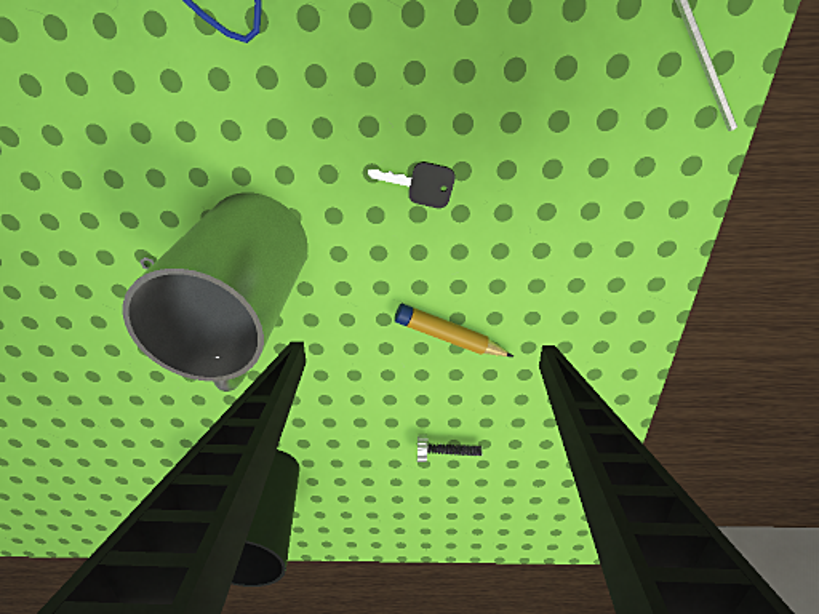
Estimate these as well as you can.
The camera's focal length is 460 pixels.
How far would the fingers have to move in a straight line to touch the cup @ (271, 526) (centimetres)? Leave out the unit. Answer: 30.9
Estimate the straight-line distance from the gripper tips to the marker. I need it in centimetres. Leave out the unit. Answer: 20.5
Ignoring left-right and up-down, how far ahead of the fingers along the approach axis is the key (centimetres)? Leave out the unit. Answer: 18.0
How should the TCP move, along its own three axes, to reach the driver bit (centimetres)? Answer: right: 15.1 / up: 6.8 / forward: 17.5
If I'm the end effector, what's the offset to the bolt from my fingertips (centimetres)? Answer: right: 2.2 / down: 23.3 / forward: 18.0
